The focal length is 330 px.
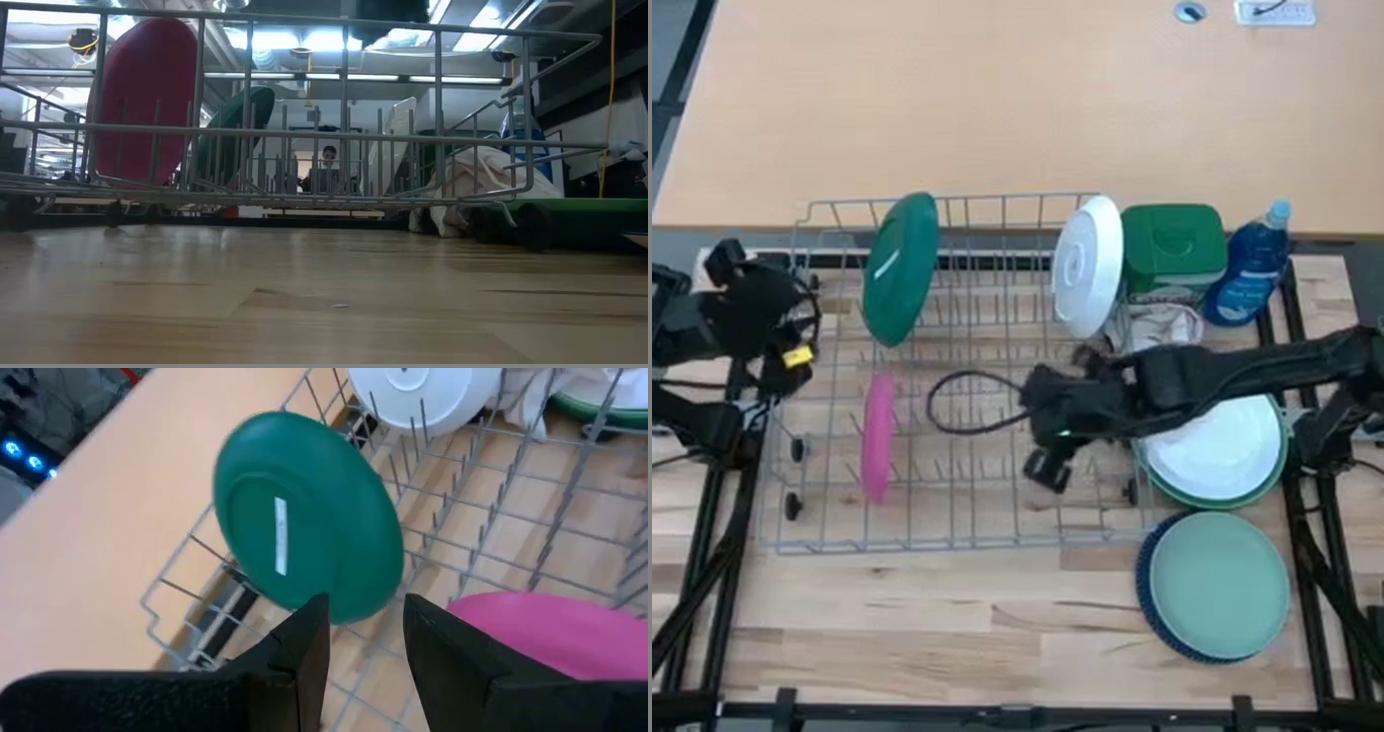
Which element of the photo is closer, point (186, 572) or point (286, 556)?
point (286, 556)

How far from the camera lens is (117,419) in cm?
94.2

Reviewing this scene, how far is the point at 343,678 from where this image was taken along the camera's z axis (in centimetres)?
43.5

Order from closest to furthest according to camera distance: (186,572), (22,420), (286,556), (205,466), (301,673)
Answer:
(301,673), (286,556), (186,572), (205,466), (22,420)

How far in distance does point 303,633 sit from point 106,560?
2.538 feet

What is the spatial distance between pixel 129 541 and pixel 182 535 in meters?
0.144

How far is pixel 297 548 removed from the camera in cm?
32.4

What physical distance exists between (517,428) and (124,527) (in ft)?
2.583

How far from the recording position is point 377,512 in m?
0.275

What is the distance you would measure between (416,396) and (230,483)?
0.292 metres

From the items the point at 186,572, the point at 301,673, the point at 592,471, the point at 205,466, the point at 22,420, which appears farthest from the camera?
the point at 22,420

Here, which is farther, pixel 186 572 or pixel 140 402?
pixel 140 402

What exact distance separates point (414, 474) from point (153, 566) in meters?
0.517

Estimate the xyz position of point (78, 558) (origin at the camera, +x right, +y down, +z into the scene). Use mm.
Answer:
(-559, 13, 729)

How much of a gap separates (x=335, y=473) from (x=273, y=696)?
9.54 inches

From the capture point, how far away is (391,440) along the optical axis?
1.873 ft

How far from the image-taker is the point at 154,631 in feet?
1.866

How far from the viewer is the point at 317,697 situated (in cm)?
8.3

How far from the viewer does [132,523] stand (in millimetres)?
717

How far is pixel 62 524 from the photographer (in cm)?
80.8

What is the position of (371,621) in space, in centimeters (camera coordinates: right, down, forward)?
(6.1, 9.6, 45.2)

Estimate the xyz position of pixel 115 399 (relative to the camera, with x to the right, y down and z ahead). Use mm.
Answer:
(-2025, -1480, 3106)

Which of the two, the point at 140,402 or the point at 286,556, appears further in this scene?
the point at 140,402
